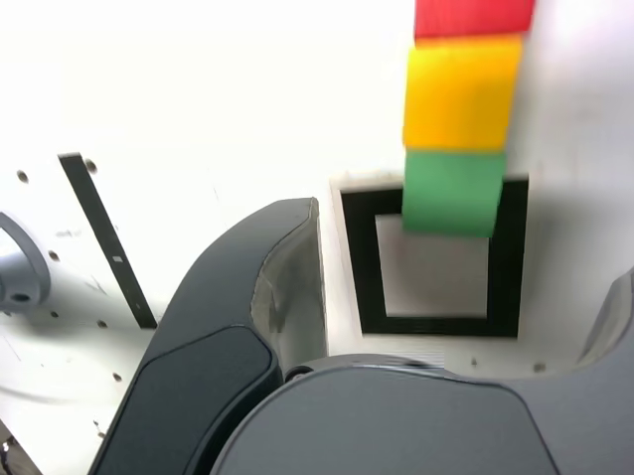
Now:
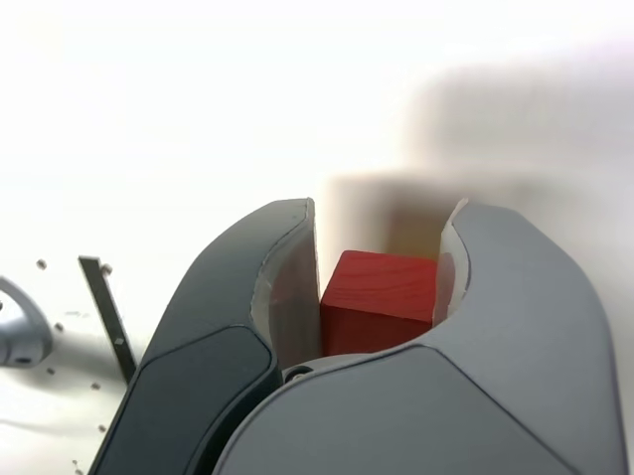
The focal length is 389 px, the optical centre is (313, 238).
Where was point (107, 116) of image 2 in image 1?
out of view
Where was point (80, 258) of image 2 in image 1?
[60, 158]
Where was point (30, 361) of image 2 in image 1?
[28, 299]
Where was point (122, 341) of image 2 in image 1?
[121, 259]
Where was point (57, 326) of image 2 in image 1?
[51, 254]
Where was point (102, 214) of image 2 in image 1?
[76, 90]
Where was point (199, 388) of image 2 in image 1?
on the gripper
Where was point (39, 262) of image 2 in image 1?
[19, 174]
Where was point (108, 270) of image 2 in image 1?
[92, 167]
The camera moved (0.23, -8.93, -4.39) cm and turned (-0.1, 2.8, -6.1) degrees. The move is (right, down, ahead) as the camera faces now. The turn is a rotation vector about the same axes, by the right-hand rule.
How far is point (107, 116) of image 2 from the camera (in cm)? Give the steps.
In image 1: out of view, so can't triangulate
Estimated depth ≈ 23.6 cm
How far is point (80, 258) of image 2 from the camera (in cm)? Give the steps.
In image 1: (60, 158)
Lens distortion: small
Corrected for the turn = (60, 158) rotated by (0.1, -2.8, 6.1) degrees = (42, 126)
Parallax in y = 126 − 258 = -132 px
Pixels from centre = 126 − 238 = -112 px
Depth = (focal length × move down − pixels from centre × move ahead) ÷ parallax = (389 × (-8.93) − (-112) × (-4.39)) ÷ (-132) = (-3473.77 − 491.68) ÷ (-132) = -3965.45 ÷ (-132) = 30.0 cm
